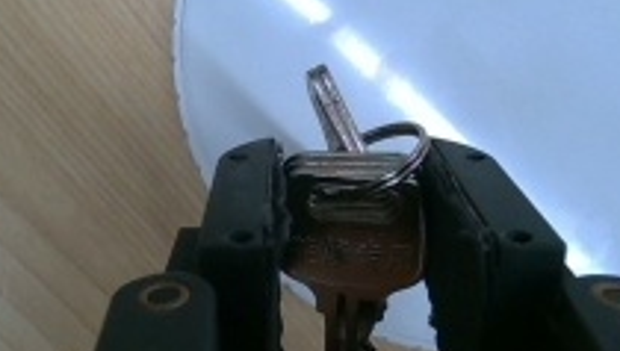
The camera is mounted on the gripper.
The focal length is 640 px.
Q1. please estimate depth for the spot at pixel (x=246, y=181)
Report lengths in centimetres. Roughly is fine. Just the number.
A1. 9

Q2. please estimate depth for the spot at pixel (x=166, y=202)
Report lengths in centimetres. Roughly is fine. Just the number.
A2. 19

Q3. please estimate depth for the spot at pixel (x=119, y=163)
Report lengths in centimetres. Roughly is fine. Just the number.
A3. 18

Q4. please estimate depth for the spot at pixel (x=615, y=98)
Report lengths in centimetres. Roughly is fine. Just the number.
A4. 18

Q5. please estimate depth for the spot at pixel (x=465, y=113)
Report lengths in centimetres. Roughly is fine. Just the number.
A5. 18

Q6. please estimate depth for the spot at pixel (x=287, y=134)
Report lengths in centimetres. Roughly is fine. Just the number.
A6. 18

